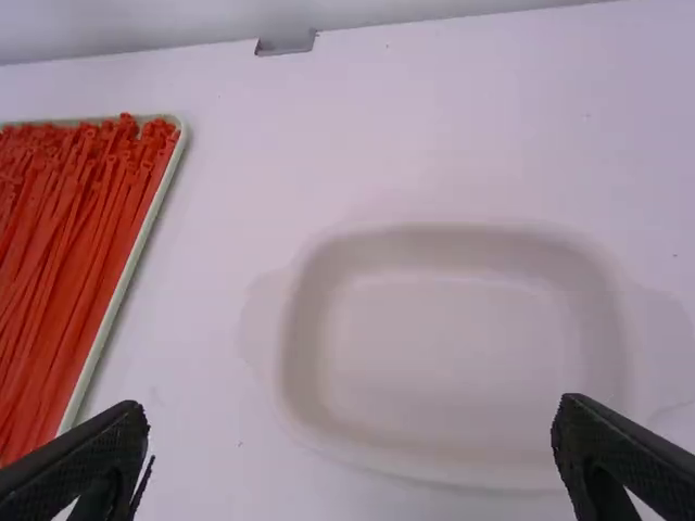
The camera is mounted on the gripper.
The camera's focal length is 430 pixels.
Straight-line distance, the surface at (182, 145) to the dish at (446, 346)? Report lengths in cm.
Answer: roughly 29.5 centimeters
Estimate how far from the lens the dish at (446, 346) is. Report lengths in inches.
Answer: roughly 10.4 inches
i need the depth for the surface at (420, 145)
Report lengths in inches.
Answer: roughly 13.6 inches
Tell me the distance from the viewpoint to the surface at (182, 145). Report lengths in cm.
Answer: roughly 38.9 centimeters
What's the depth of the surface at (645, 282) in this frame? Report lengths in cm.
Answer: roughly 26.0 centimeters
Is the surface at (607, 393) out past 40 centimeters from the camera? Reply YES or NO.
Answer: NO
